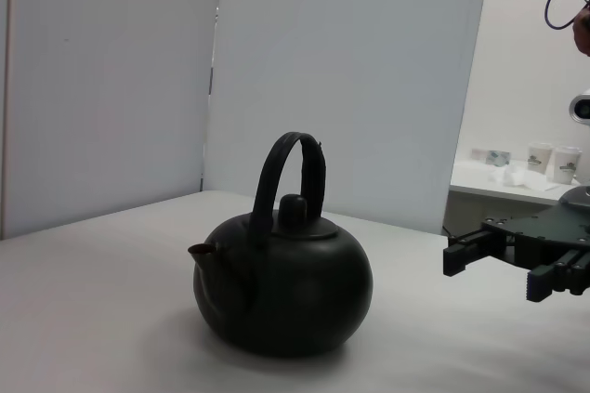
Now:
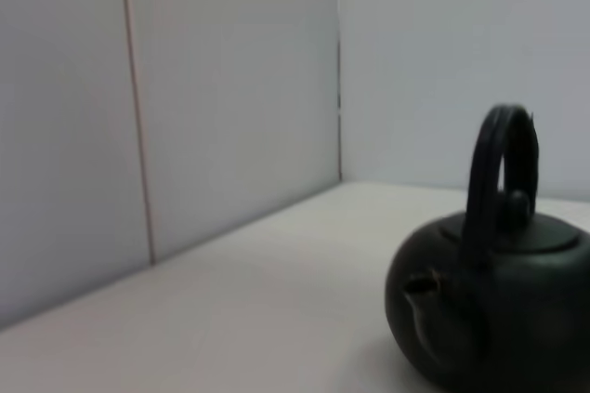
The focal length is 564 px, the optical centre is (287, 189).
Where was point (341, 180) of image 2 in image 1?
[201, 189]
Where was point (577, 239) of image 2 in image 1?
[336, 233]
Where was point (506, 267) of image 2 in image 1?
[278, 247]
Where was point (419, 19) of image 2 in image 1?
[280, 55]
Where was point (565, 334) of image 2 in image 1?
[311, 299]
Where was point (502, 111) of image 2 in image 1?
[292, 135]
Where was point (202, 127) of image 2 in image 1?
[65, 121]
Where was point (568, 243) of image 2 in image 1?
[328, 235]
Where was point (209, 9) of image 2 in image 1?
[85, 16]
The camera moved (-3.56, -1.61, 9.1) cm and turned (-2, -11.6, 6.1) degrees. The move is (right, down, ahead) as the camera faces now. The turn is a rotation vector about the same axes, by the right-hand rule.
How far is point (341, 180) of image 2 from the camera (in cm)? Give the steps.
Same point in image 1: (201, 189)
Lens distortion: small
Without the rotation = (201, 189) rotated by (2, 11.6, -6.1) degrees = (315, 172)
Disparity in x = 315 − 341 = -26 px
Pixels from centre = 315 − 287 = 28 px
Depth = (focal length × move right − pixels from centre × move ahead) ÷ disparity = (564 × (-3.56) − 28 × 9.1) ÷ (-26) = (-2007.84 − 254.8) ÷ (-26) = -2262.64 ÷ (-26) = 87.0 cm
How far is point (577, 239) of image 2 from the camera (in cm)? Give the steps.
Same point in image 1: (336, 233)
Lens distortion: small
Without the rotation = (336, 233) rotated by (2, 11.6, -6.1) degrees = (458, 203)
Disparity in x = 458 − 577 = -119 px
Pixels from centre = 458 − 287 = 171 px
Depth = (focal length × move right − pixels from centre × move ahead) ÷ disparity = (564 × (-3.56) − 171 × 9.1) ÷ (-119) = (-2007.84 − 1556.1) ÷ (-119) = -3563.94 ÷ (-119) = 29.9 cm
